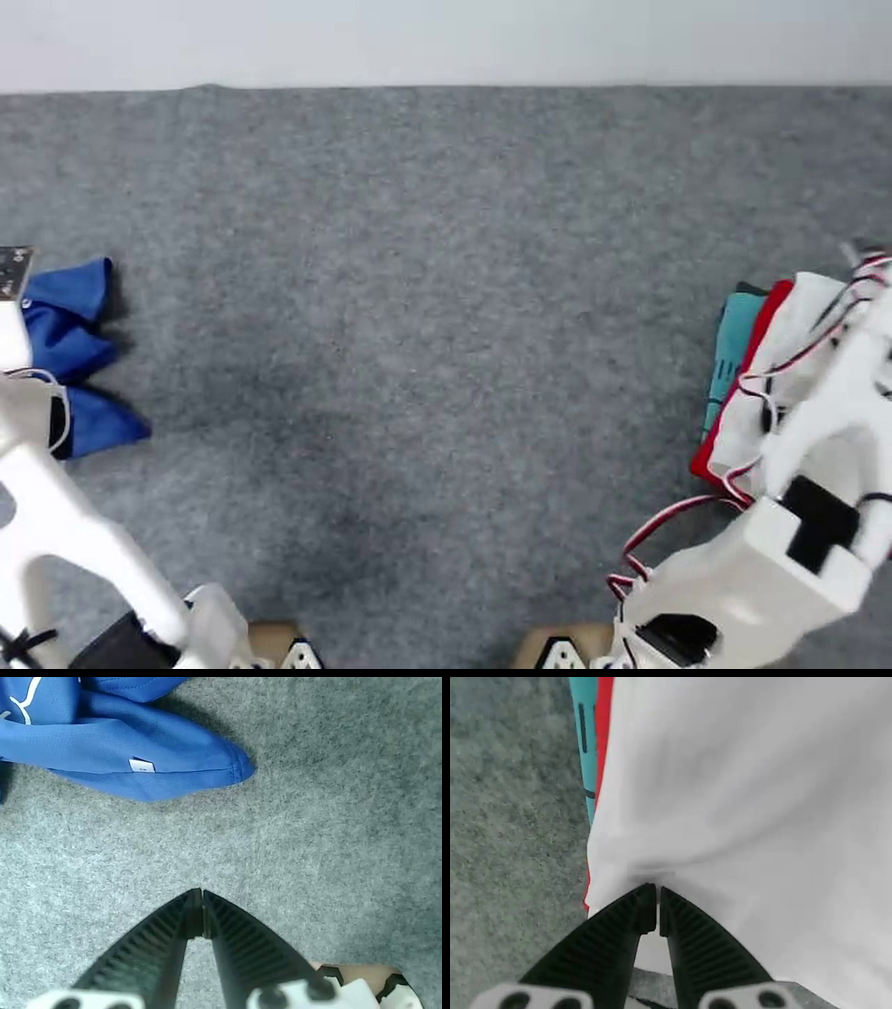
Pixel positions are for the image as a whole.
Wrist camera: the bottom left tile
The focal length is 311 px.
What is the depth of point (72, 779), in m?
0.21
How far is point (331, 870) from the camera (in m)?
0.23
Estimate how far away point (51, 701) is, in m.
0.17
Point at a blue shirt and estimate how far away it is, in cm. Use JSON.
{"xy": [139, 739], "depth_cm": 17.8}
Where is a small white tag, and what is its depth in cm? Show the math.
Pixel: (141, 766)
Edge pixels: (130, 765), (153, 766)
Size in the image = √((153 - 130)² + (766 - 765)²) = 23 px
Actual size ≈ 1.4 cm
Depth = focal length × actual size / size in the image = 311 × 1.4 / 23 = 18.9 cm
